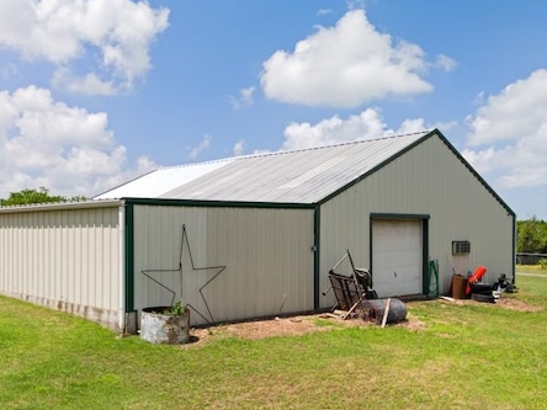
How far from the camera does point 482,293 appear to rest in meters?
16.0

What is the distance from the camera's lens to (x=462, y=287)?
16.2m

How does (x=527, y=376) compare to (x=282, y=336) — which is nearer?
(x=527, y=376)

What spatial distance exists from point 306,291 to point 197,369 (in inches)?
216

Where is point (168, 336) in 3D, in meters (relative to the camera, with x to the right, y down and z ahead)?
(-1.73, 2.16, 8.72)

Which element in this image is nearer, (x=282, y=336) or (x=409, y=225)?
(x=282, y=336)

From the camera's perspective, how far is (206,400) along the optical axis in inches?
240

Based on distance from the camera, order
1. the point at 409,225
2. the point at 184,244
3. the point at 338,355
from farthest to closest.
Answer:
the point at 409,225 → the point at 184,244 → the point at 338,355

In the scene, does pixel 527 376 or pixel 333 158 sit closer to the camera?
pixel 527 376

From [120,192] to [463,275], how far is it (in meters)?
14.4

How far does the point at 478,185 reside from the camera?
716 inches

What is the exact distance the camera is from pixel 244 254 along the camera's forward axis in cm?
1128

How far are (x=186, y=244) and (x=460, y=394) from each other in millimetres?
5588

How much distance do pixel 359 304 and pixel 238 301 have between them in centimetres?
262

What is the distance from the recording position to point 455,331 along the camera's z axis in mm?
10583

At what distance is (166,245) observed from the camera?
32.9 ft

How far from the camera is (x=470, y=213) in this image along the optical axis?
17.9 meters

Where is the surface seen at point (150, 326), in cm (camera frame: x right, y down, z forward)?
(-203, 203, 882)

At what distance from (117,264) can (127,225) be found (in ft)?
2.51

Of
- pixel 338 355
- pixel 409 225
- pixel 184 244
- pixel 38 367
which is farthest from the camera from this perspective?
pixel 409 225

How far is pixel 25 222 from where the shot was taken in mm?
12855

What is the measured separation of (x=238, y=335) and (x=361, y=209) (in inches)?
228

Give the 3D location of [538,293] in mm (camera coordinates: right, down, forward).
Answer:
(8143, 2755, 17325)
